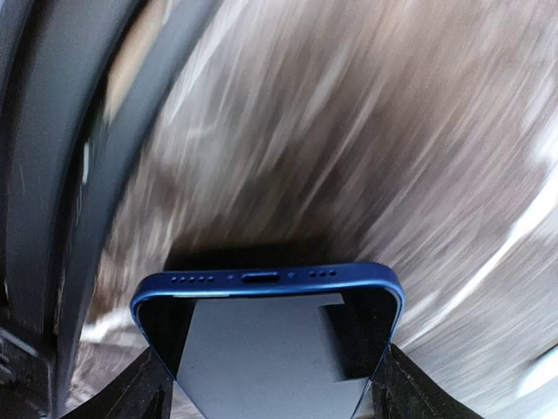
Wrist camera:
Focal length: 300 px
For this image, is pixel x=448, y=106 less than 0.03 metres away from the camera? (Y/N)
N
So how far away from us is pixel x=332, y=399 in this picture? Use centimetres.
Maybe 9.9 centimetres.
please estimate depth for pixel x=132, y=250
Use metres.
I'd say 0.080 metres.
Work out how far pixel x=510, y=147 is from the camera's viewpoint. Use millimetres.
I'd estimate 64 millimetres.
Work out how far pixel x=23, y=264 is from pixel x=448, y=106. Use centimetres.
Best guess: 14.5 centimetres.
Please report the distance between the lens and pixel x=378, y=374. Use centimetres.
About 8.9 centimetres from the camera.
